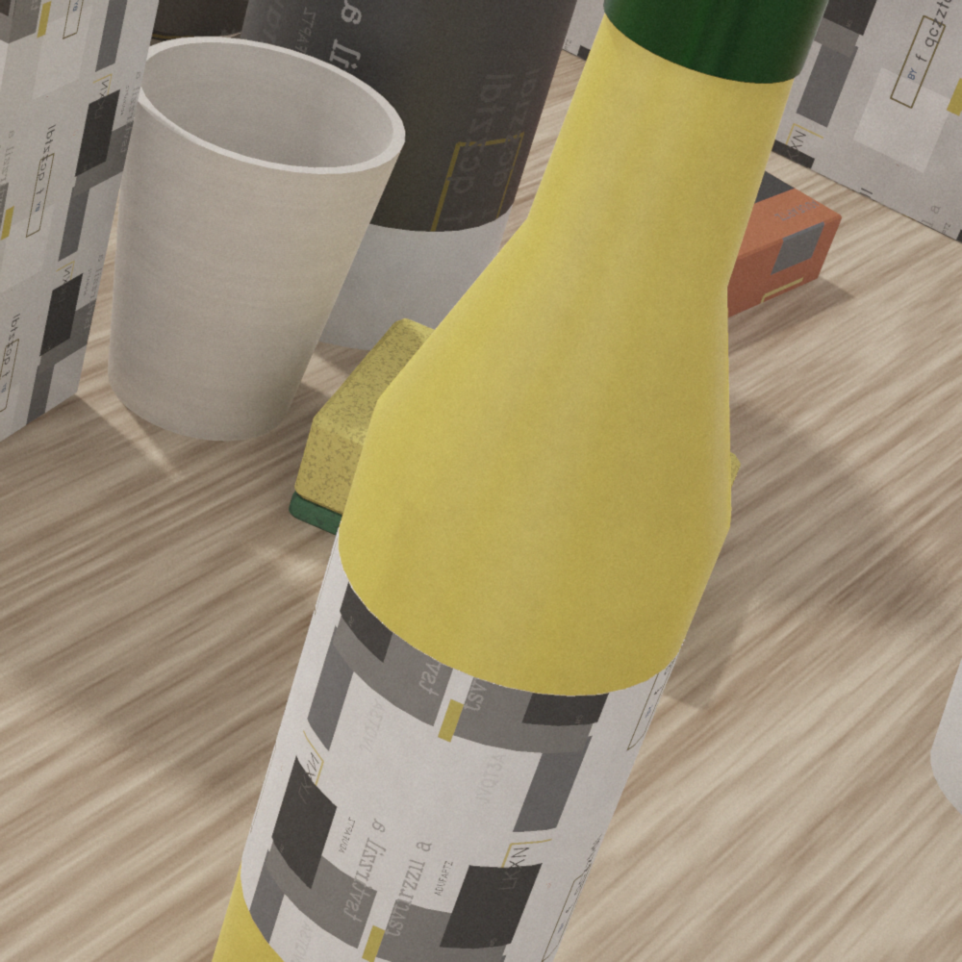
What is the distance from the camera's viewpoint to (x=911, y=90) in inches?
32.21

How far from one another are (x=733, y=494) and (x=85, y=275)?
19.3cm

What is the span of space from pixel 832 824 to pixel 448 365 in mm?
229

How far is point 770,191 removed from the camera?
2.493 ft

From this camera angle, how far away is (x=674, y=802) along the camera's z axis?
0.528 metres

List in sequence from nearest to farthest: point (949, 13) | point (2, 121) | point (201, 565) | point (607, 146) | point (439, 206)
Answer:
point (607, 146)
point (2, 121)
point (201, 565)
point (439, 206)
point (949, 13)

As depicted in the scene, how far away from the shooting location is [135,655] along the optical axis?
0.519 m

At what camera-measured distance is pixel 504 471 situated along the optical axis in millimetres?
342

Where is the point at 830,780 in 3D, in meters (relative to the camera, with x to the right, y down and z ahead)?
(0.084, 0.072, 0.551)

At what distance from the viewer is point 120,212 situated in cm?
57.8

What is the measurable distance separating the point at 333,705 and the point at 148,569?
0.592 ft

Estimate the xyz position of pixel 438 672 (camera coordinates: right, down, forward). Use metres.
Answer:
(-0.007, 0.030, 0.357)

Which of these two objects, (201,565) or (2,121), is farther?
(201,565)

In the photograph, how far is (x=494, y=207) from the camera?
2.135 feet

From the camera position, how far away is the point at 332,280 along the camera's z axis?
0.580 meters

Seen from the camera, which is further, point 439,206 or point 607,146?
point 439,206

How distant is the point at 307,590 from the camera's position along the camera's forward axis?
0.556 metres

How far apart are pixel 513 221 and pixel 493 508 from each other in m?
0.415

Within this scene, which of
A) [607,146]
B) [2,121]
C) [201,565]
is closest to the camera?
[607,146]

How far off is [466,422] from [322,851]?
0.085m

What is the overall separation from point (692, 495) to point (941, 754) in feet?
0.766

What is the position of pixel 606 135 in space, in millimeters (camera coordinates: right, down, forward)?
(18, -49, 325)
